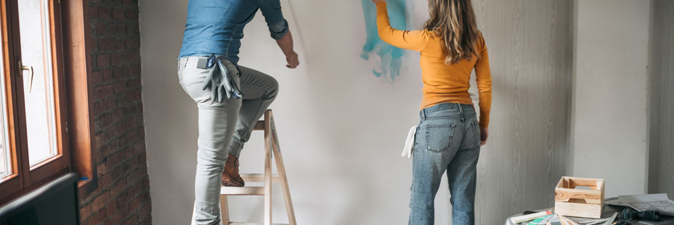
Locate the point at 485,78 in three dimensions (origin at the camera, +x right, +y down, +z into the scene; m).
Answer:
(0.71, -0.17, 2.37)

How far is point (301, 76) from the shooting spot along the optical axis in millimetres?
2818

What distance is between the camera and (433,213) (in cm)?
237

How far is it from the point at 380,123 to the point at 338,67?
0.40 meters

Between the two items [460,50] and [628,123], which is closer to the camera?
[460,50]

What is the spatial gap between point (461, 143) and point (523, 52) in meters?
0.83

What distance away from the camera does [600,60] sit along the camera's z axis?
2.69 metres

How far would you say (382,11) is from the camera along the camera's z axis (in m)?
2.49

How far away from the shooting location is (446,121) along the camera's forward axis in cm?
220

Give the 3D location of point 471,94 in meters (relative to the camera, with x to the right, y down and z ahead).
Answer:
(0.73, -0.10, 2.65)

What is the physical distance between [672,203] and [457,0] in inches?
47.9

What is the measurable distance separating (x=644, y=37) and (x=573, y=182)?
107cm

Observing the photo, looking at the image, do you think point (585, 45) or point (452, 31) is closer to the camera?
point (452, 31)

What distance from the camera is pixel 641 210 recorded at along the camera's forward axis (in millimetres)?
1967

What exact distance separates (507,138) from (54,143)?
7.64 feet

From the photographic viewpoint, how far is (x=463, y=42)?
219 centimetres

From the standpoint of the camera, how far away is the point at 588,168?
278 centimetres

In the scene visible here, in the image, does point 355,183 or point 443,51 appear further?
point 355,183

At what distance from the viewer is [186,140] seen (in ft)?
9.46

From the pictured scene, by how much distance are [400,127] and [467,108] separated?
65cm

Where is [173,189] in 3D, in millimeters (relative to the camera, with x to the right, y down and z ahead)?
(-972, 455, 2926)
